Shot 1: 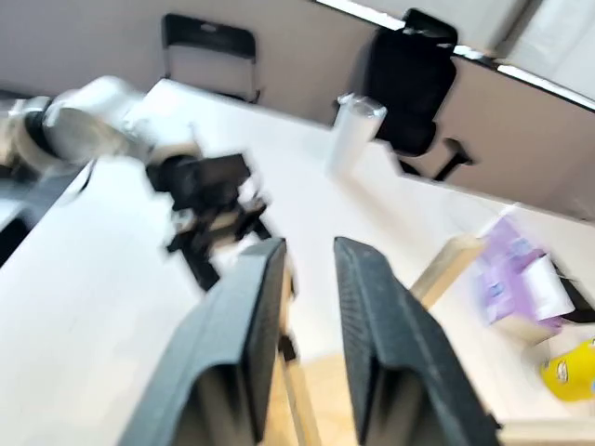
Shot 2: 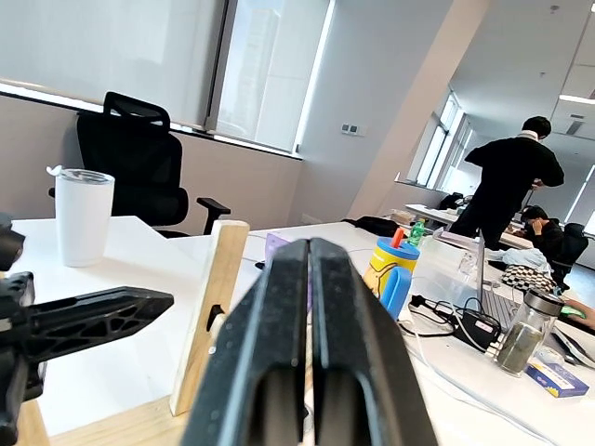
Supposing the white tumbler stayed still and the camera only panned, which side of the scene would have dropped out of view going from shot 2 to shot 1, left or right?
right

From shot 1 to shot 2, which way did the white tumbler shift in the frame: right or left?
left

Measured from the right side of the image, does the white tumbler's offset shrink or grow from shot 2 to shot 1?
shrink

